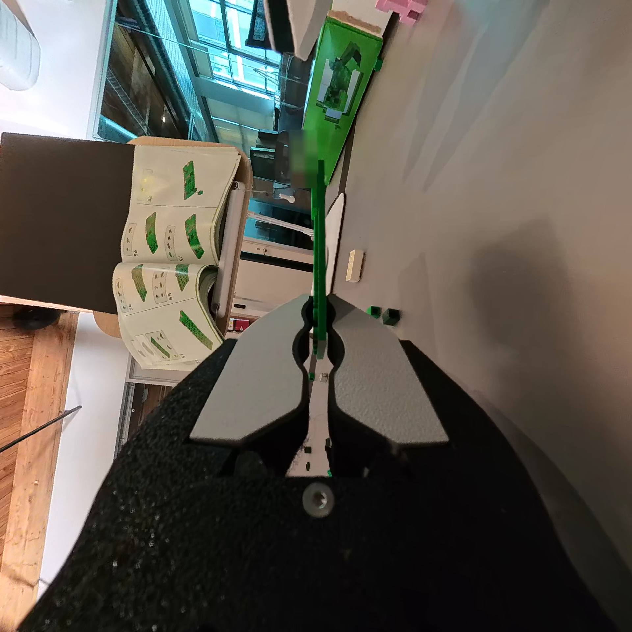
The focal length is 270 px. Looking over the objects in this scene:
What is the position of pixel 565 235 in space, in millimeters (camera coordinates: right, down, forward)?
(83, -27, 88)

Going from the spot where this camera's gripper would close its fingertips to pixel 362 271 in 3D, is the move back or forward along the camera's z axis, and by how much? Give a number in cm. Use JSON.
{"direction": "forward", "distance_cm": 13.2}

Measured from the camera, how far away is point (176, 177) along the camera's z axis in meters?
0.428

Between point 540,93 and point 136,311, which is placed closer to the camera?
point 540,93

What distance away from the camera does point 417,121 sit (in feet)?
0.673

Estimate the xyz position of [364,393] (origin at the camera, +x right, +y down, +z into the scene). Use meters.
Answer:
(0.014, 0.022, 0.076)

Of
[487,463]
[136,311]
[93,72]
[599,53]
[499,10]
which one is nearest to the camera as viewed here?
[487,463]

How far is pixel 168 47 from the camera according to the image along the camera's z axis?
388.4cm

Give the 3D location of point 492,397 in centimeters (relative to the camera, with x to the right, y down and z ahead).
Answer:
(7.0, 3.2, 10.5)

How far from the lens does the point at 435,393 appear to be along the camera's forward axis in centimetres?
7.6

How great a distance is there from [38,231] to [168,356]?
32.0cm

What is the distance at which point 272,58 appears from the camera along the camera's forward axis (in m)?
4.624

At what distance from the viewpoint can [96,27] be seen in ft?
7.198

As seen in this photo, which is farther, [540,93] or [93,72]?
[93,72]

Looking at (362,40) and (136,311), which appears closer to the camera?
(362,40)

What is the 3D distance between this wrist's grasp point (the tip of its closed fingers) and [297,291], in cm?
386.0

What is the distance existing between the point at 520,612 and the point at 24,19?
3.940 m

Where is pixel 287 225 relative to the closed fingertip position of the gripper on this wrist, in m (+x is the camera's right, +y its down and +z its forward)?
(-0.051, -0.154, 0.334)

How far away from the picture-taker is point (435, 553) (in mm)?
43

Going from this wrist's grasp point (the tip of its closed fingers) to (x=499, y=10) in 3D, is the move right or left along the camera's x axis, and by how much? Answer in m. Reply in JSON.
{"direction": "right", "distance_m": 0.094}

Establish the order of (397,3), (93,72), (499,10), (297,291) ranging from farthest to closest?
(297,291) → (93,72) → (397,3) → (499,10)

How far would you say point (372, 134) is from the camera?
315 mm

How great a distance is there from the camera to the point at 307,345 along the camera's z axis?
0.105m

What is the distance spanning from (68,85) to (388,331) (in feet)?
11.435

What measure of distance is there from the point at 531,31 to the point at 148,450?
0.209 metres

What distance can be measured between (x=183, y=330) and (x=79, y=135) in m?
2.962
